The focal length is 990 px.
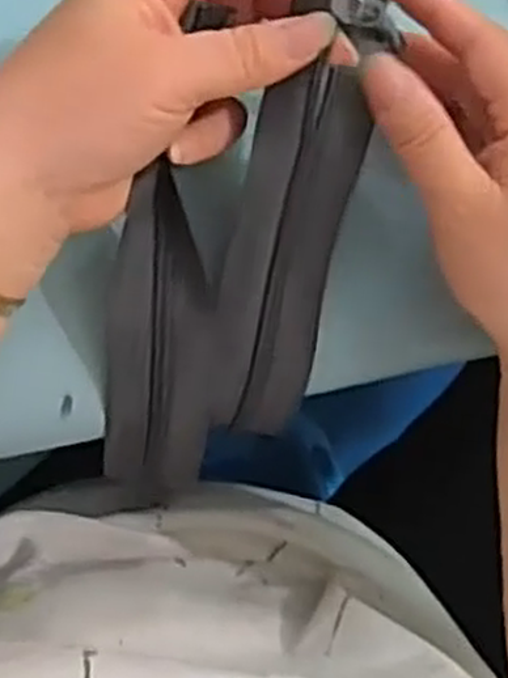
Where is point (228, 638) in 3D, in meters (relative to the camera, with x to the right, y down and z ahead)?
(-0.010, 0.119, 0.404)

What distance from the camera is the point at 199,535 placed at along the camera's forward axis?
480 mm

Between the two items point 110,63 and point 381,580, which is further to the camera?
point 381,580

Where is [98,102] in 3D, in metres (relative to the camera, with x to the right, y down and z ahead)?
(-0.047, -0.072, 0.305)

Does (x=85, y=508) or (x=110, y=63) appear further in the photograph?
(x=85, y=508)

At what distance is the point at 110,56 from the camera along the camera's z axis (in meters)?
0.306

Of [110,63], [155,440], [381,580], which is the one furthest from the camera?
[381,580]

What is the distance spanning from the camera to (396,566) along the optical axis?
0.491 metres

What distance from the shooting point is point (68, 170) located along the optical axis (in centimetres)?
31.5

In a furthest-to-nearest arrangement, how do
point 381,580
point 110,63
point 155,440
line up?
1. point 381,580
2. point 155,440
3. point 110,63

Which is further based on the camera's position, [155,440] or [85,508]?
[85,508]

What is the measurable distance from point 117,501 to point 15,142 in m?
0.232

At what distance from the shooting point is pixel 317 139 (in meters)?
0.340

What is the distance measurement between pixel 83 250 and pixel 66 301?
0.80 inches

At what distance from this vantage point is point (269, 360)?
0.379 metres

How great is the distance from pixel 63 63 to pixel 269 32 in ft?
0.212

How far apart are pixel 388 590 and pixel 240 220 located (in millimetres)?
217

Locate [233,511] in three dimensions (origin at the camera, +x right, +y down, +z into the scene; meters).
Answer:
(-0.009, 0.083, 0.491)

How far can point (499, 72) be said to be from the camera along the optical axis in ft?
1.060

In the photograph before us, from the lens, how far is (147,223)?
35.7 centimetres

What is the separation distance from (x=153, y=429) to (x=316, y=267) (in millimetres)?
90

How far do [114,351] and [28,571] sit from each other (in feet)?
0.436

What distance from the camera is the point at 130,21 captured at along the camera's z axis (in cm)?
30.8
